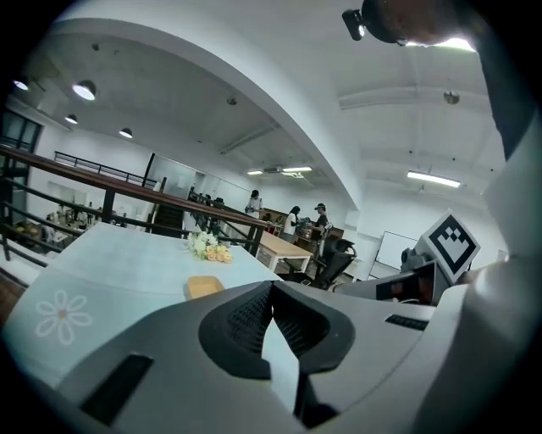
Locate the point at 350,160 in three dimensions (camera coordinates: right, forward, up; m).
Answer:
(1.797, 2.428, 1.289)

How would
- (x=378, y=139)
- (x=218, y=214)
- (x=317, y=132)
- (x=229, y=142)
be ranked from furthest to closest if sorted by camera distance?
(x=229, y=142) > (x=378, y=139) > (x=317, y=132) > (x=218, y=214)

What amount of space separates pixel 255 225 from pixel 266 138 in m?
3.645

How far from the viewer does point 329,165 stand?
1.856 m

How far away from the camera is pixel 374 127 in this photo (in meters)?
1.839

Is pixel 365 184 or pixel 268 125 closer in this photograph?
pixel 268 125

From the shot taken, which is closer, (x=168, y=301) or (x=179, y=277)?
(x=168, y=301)

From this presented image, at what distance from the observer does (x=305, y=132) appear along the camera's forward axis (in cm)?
133.2

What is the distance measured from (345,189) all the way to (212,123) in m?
4.611

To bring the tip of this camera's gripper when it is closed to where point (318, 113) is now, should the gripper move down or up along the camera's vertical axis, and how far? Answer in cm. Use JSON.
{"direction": "up", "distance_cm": 153.3}

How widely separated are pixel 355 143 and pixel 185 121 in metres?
5.618

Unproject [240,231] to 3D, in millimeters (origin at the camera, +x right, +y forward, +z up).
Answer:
(-370, 1666, -173)

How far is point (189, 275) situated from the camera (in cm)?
44.3

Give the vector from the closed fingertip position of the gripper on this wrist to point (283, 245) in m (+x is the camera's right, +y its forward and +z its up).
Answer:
(0.194, 1.679, -0.325)

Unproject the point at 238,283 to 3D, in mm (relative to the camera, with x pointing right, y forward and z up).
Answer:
(-137, 531, -290)

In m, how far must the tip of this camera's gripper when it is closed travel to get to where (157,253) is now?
0.645

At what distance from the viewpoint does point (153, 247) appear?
19.61 inches

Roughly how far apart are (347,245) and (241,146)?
16.803ft

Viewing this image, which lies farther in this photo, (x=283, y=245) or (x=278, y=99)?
(x=283, y=245)

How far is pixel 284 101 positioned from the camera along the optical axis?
105.0 cm

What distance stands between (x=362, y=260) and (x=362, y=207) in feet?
5.512

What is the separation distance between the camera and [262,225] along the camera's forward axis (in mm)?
1310

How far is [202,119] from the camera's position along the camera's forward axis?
11.241ft

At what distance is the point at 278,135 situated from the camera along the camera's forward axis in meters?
3.407

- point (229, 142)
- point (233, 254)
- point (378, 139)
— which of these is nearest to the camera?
point (233, 254)

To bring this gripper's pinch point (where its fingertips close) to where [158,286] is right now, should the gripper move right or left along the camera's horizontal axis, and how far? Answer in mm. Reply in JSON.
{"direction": "left", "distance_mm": 367}

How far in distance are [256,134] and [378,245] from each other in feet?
16.400
